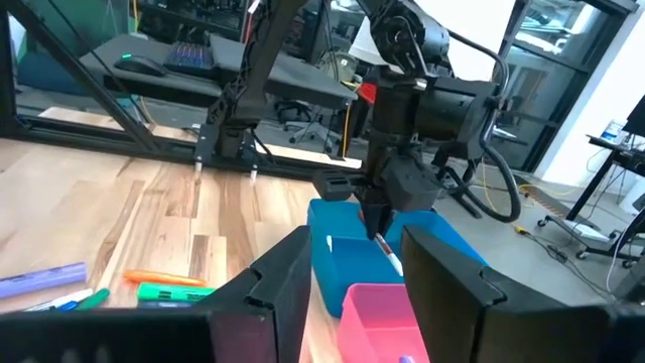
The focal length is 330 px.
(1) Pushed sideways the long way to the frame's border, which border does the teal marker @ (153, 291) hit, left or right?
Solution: right
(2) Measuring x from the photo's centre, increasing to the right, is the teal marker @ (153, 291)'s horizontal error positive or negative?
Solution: negative
